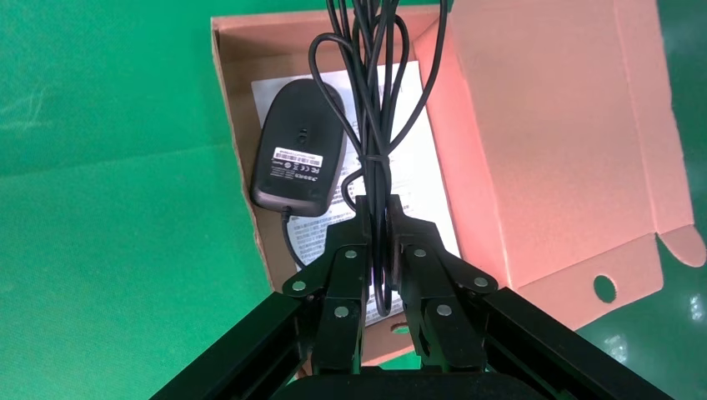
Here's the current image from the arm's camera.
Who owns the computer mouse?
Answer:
The photo can't tell us who owns the mouse.
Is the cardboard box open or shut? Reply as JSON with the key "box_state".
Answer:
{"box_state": "open"}
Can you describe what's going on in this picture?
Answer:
A black gripper reaches in from the bottom of the view and is closed around a bundle of black cable. Below it, a brown cardboard box holds a dark computer mouse lying upside down on a white printed sheet. The box rests on a green surface.
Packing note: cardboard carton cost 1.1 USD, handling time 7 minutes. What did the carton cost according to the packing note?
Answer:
The packing note says the carton cost 1.1 USD.
How much further from the lens than the spot at pixel (42, 306) is the white printed sheet located at (425, 167)?
Answer:
Just about 10.3 cm.
